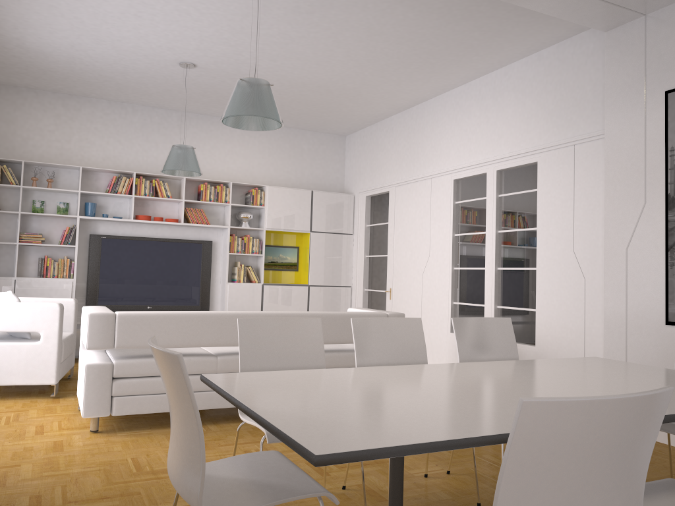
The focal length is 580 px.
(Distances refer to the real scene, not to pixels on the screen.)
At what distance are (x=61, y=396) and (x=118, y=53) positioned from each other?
3611mm

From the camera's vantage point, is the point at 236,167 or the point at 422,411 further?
the point at 236,167

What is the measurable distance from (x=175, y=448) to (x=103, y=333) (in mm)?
2495

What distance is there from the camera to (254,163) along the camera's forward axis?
906cm

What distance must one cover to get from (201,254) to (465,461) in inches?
221

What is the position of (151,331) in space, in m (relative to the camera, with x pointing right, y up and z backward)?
(-1.35, -0.66, -4.25)

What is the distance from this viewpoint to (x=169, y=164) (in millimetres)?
6369

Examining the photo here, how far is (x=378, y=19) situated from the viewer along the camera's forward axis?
5307 mm

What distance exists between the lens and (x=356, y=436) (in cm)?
160

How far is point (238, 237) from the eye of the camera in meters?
8.57

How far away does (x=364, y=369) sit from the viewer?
278cm

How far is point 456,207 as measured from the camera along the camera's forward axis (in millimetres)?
7067

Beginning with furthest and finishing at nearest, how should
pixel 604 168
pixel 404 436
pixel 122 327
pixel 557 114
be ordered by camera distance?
pixel 557 114 → pixel 604 168 → pixel 122 327 → pixel 404 436

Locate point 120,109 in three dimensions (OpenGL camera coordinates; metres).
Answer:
(-3.04, 1.84, -8.22)

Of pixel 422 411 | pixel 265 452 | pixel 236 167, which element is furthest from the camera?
pixel 236 167

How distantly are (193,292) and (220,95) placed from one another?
2785mm

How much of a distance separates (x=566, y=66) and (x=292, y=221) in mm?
4574

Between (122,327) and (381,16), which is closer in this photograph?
(122,327)

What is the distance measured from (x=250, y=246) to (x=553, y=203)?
4548 mm

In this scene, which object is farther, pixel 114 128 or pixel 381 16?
pixel 114 128

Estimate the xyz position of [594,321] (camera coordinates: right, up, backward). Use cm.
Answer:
(226, -71, -514)

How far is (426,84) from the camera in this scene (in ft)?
23.1

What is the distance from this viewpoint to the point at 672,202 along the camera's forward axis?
4.36 meters
